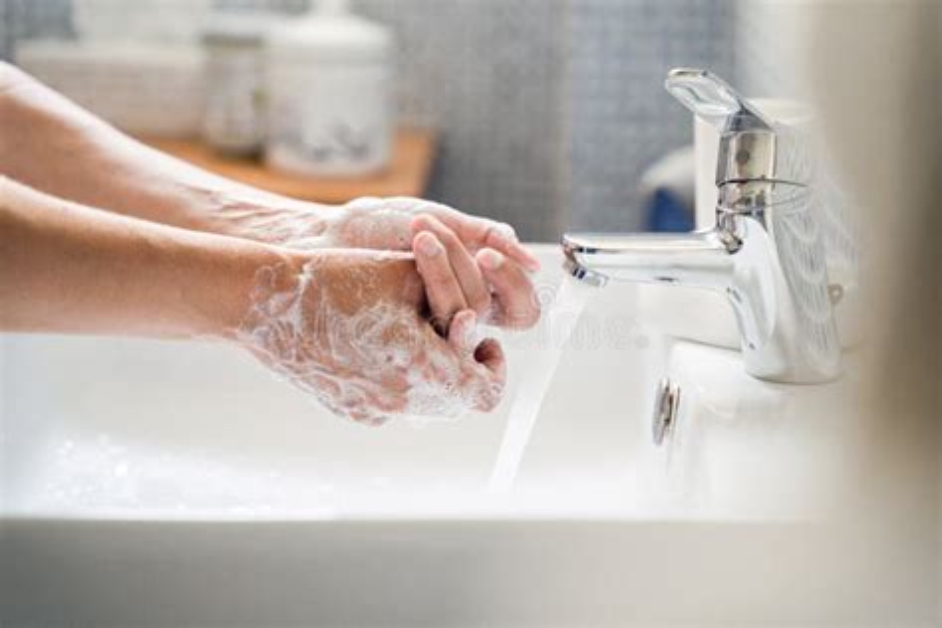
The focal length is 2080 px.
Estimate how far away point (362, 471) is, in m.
1.24
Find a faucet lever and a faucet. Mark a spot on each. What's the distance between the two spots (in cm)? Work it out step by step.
Faucet lever: pixel (716, 102), depth: about 101.8 cm
Faucet: pixel (742, 239), depth: about 106.1 cm
Gap across the image: about 6.8 cm
Depth gap = 106.1 - 101.8 = 4.3 cm
Straight-line distance = sqrt(gap across the image^2 + depth gap^2) = sqrt(6.8^2 + 4.3^2) = 8.0 cm
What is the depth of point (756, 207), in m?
1.04
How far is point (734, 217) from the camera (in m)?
1.05
